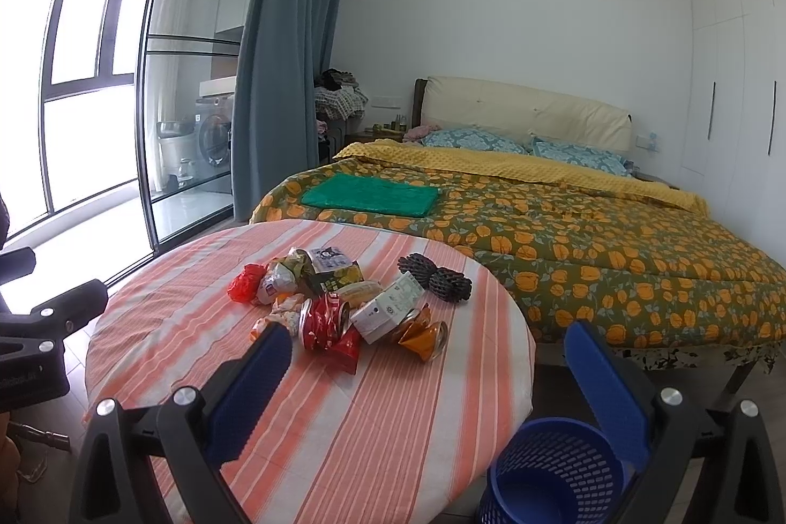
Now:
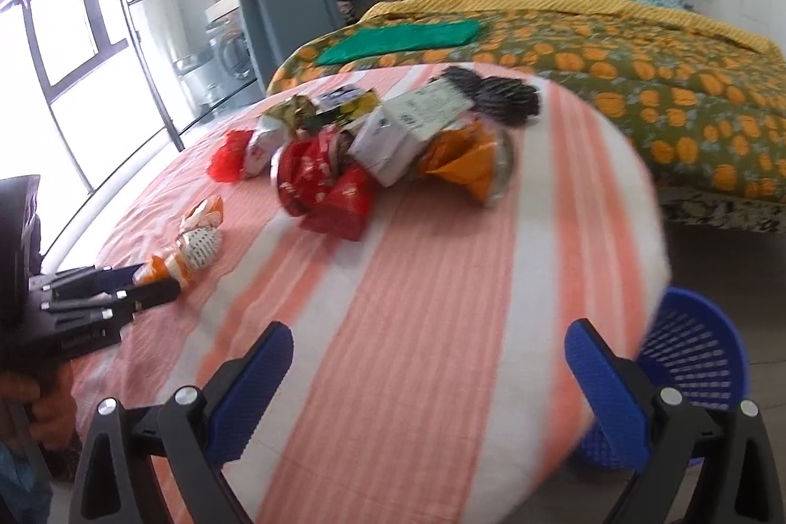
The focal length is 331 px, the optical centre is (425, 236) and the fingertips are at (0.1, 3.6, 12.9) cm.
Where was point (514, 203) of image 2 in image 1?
[443, 362]
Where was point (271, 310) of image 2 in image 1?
[298, 406]
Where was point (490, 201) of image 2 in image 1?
[429, 360]
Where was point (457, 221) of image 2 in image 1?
[408, 369]
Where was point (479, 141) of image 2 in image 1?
[429, 327]
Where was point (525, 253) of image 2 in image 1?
[446, 392]
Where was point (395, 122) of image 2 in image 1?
[383, 311]
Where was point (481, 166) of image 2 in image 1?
[428, 344]
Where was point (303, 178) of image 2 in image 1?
[319, 329]
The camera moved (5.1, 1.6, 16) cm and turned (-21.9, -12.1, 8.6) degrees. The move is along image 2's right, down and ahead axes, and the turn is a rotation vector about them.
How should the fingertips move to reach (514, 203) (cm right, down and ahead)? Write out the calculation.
Same point in image 1: (443, 362)
Lens distortion: too large to triangulate
Depth by eye: about 22.4 cm
Right of the camera: about 6.2 cm
Down from the camera: about -2.3 cm
From the fingertips = (right, down, depth) - fingertips = (6.2, -2.3, 22.4) - (0.1, 3.6, 12.9) = (6.1, -5.9, 9.5) cm
Between the fingers? no
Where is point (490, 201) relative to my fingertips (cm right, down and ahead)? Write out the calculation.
Same point in image 1: (429, 360)
Lens distortion: too large to triangulate
Depth by eye: about 21.8 cm
Right of the camera = (x - centre x) * depth / focal length = (490 - 425) * 21.8 / 331 = 4.3 cm
Down from the camera = (y - centre y) * depth / focal length = (201 - 236) * 21.8 / 331 = -2.3 cm
From the fingertips = (right, down, depth) - fingertips = (4.3, -2.3, 21.8) - (0.1, 3.6, 12.9) = (4.2, -5.9, 8.9) cm
Between the fingers? no
